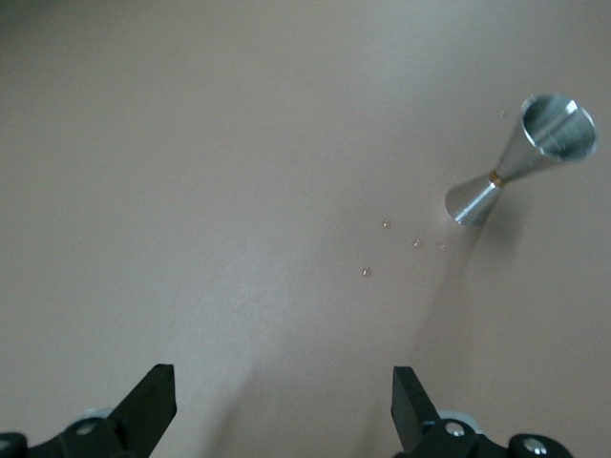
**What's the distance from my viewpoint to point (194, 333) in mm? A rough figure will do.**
263 millimetres

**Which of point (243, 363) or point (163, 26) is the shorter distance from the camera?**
Point (243, 363)

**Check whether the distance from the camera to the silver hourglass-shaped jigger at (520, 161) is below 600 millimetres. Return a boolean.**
True

